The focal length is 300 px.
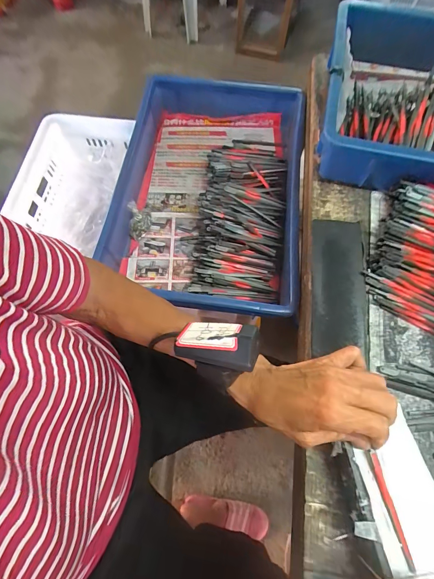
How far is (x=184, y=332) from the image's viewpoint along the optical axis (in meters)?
0.262

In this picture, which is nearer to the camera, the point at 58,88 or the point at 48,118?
the point at 48,118

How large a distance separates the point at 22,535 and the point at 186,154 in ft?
1.853

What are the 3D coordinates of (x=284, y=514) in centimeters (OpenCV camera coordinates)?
(17.7, 59.2, 80.2)

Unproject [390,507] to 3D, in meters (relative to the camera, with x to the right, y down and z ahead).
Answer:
(0.137, 0.172, 0.240)

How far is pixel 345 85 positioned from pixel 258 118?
0.194m

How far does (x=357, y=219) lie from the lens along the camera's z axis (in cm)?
39.6

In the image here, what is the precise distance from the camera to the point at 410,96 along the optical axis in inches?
14.91

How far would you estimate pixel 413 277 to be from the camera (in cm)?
34.8

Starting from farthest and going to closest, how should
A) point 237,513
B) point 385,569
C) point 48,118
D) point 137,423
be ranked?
point 237,513 > point 48,118 > point 137,423 > point 385,569

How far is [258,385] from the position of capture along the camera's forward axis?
0.262 m

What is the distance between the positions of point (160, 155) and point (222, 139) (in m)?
0.121

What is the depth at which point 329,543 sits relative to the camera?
0.272 meters

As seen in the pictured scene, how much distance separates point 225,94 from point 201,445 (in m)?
0.854

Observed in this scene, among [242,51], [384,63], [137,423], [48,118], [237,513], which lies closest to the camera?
[137,423]

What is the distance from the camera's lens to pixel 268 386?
25.7cm

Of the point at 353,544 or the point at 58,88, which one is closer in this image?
the point at 353,544

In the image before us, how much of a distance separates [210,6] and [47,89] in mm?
757

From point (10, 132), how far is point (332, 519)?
1.507m

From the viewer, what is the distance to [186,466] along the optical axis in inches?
33.08

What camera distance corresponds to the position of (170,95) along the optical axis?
54.5 cm

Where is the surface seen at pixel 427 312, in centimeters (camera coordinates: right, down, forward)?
(23.9, 2.7, 34.6)
